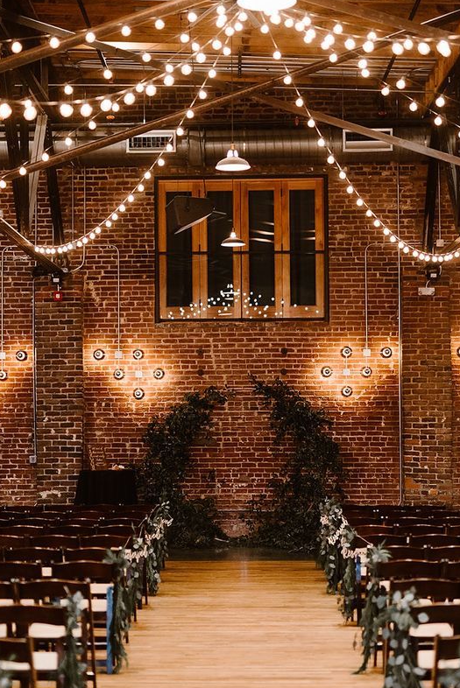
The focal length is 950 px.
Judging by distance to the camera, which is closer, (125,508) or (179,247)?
(125,508)

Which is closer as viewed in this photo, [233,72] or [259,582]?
[259,582]

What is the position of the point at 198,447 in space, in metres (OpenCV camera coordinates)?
(-0.47, 1.57, 14.37)

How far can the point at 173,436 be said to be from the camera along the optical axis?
1405 cm

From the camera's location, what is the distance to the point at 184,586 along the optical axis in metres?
10.6

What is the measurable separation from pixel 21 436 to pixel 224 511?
330cm

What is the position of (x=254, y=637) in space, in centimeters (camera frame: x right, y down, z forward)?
(21, 247, 804)

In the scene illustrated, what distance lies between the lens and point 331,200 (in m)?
14.5

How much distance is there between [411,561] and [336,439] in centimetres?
722

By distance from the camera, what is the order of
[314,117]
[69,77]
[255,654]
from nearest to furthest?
[255,654], [314,117], [69,77]

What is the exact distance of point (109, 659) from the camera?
23.0 ft

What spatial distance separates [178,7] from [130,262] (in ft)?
28.8

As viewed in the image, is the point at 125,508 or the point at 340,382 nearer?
the point at 125,508

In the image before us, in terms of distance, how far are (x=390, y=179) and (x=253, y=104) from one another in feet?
7.83

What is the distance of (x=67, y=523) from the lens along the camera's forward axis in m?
10.4

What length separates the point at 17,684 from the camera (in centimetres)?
574

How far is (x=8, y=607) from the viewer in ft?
18.0

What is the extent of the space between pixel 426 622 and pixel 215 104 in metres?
5.48

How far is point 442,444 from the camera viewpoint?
14.1 m

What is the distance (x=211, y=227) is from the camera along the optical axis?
14603mm

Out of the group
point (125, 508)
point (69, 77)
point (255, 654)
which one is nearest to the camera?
point (255, 654)

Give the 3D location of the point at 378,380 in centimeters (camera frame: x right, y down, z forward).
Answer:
(224, 55, 1436)

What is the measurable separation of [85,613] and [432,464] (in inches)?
337
